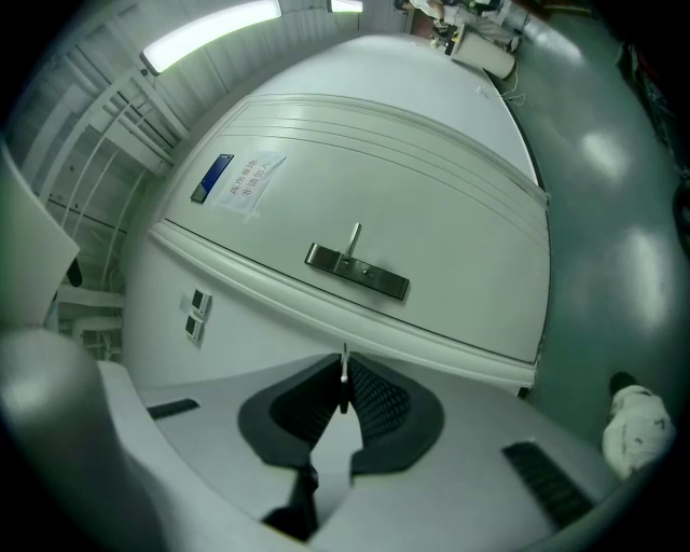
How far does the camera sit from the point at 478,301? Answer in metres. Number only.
0.484
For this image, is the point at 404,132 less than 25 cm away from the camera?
no
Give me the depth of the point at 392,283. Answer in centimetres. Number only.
48.9
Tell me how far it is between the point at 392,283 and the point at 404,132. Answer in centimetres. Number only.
71.4
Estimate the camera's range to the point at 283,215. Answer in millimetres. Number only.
540
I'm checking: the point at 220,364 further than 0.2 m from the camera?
yes
